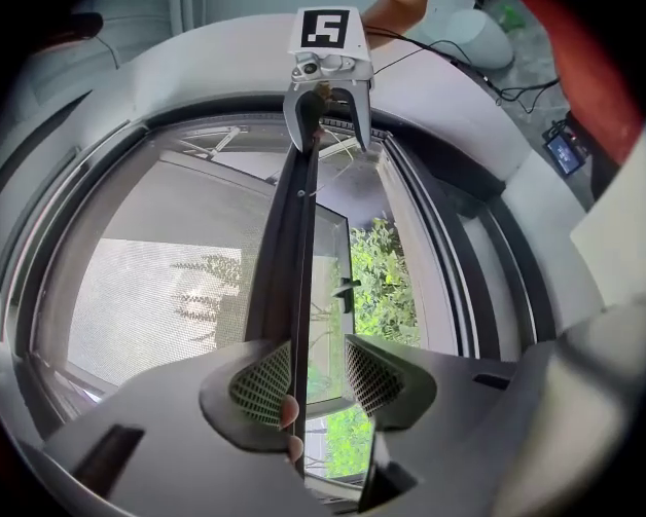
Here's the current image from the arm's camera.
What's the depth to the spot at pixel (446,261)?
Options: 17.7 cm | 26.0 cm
17.7 cm
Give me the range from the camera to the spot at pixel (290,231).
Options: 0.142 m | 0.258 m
0.142 m
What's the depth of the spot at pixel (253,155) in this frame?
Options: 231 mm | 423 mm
423 mm
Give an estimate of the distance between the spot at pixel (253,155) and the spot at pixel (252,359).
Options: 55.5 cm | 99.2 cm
55.5 cm
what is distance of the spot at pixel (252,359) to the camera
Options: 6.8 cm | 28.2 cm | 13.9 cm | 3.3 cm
6.8 cm
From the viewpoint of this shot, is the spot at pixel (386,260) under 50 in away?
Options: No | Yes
Yes
